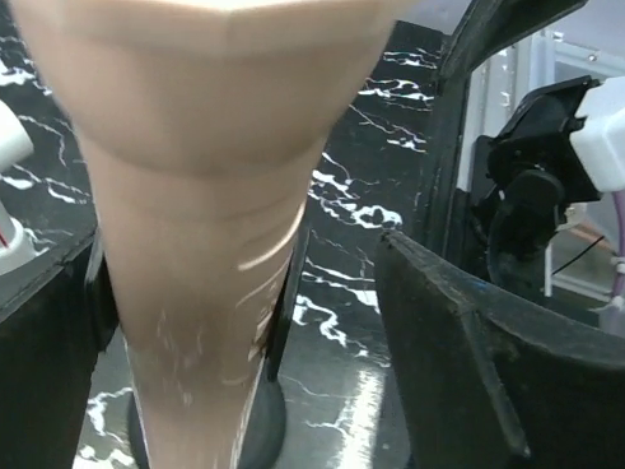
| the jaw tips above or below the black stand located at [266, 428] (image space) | above |
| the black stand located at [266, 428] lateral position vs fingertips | 1.3 cm to the right |
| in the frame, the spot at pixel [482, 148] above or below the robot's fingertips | above |
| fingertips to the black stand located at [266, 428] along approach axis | 2.6 cm |
